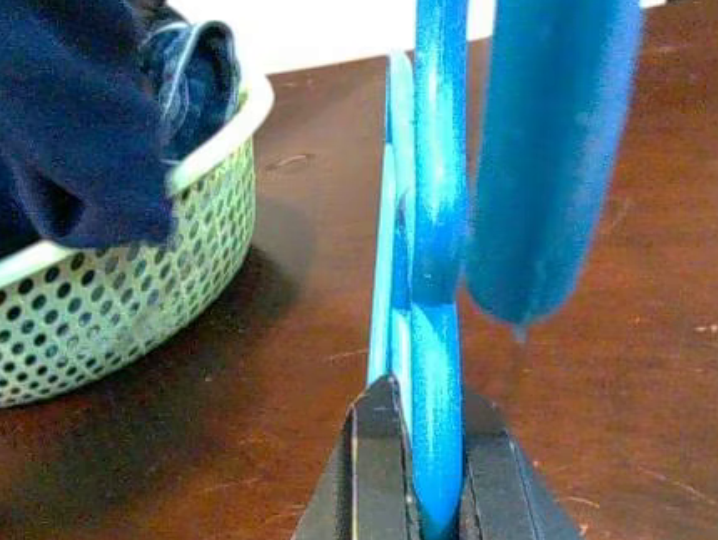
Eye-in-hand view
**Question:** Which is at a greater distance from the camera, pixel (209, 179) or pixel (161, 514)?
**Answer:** pixel (209, 179)

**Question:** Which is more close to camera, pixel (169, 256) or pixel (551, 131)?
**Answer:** pixel (551, 131)

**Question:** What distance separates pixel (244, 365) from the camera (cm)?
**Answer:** 29.9

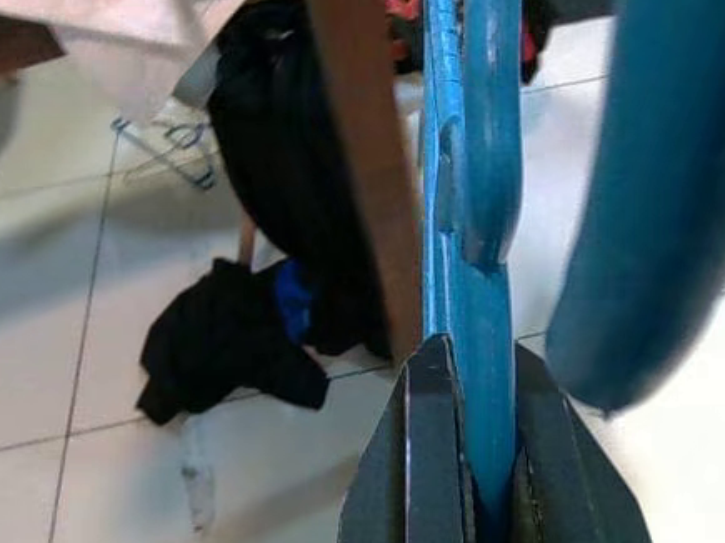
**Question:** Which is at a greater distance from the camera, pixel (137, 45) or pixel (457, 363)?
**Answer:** pixel (137, 45)

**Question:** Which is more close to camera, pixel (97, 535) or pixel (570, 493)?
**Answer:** pixel (570, 493)

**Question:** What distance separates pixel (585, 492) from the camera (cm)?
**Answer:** 7.0

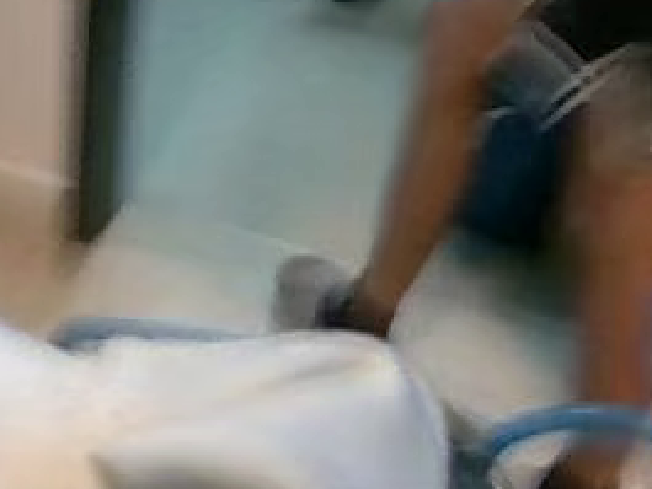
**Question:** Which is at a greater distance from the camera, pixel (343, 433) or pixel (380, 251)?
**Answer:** pixel (380, 251)

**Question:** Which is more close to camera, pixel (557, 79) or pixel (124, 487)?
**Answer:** pixel (124, 487)

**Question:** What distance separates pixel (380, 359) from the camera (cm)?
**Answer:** 8.2

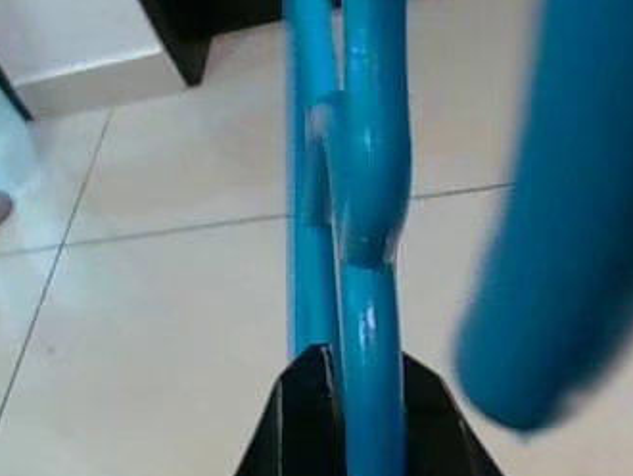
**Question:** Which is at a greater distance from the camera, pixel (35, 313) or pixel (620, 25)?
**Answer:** pixel (35, 313)

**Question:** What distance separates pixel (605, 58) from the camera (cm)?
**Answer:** 7.5

